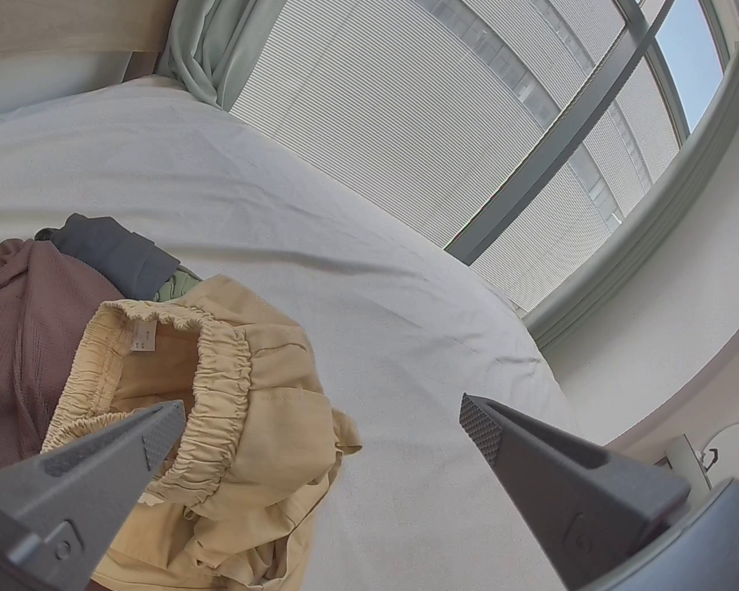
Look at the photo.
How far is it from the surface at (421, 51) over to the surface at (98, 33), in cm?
110.4 centimetres
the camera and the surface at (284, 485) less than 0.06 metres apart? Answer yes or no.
no
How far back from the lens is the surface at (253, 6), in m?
0.606 metres
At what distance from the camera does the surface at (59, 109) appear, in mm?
301 millimetres
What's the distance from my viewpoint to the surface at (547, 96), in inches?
44.5 inches
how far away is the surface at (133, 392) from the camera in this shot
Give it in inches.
7.6 inches
